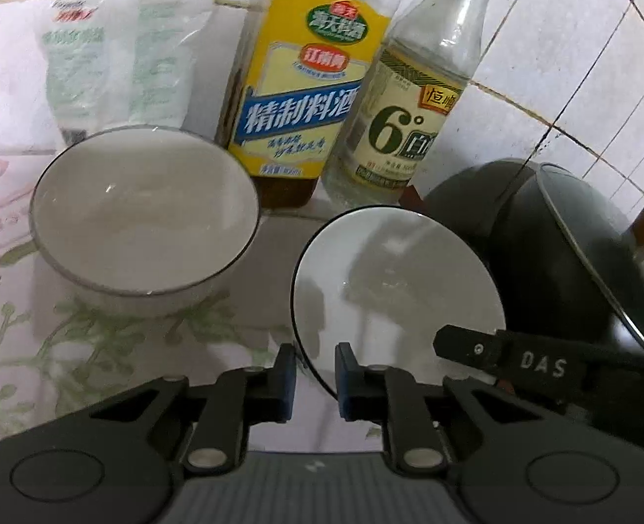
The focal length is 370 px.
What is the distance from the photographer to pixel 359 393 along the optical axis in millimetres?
101

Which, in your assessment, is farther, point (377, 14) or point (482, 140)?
point (482, 140)

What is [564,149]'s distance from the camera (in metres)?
0.398

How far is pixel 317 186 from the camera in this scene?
0.309 meters

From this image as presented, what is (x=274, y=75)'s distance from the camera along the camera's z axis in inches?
7.75

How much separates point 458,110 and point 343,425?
0.300m

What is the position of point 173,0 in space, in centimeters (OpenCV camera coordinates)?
(-9.0, -16.3, 17.2)

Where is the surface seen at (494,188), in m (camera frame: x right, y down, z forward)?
(0.196, -0.084, 0.382)

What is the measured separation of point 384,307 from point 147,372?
0.465ft

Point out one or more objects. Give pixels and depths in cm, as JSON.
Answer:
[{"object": "plastic bag", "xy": [122, 55], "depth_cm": 17.8}, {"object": "white vinegar bottle", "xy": [413, 109], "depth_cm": 24.0}, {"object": "yellow-label cooking wine bottle", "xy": [304, 89], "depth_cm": 20.7}, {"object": "white bowl", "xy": [143, 218], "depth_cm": 20.0}, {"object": "white plate", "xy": [392, 286], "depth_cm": 22.5}]

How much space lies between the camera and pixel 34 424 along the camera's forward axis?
0.126 meters

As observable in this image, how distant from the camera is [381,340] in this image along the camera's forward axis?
212 mm

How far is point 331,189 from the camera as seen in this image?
0.994 ft

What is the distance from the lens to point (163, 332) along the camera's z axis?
189mm

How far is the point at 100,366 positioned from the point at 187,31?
0.206 meters

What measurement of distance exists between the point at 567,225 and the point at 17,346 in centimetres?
37.8

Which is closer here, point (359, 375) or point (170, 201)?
point (359, 375)

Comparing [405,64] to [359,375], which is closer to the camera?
[359,375]
